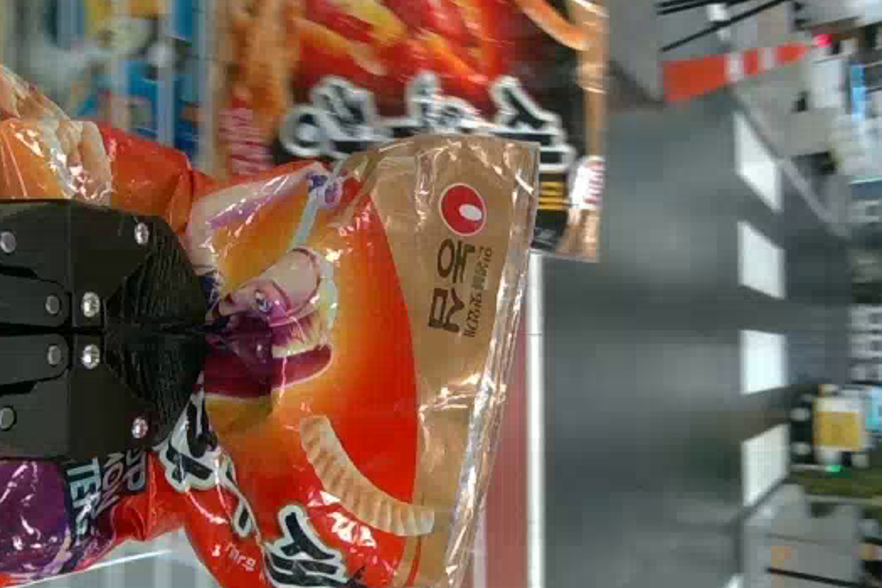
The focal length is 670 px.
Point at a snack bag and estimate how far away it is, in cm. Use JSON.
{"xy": [350, 48], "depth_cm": 30.7}
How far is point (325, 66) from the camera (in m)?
0.31
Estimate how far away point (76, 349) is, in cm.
12.4
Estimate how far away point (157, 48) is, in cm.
42.4
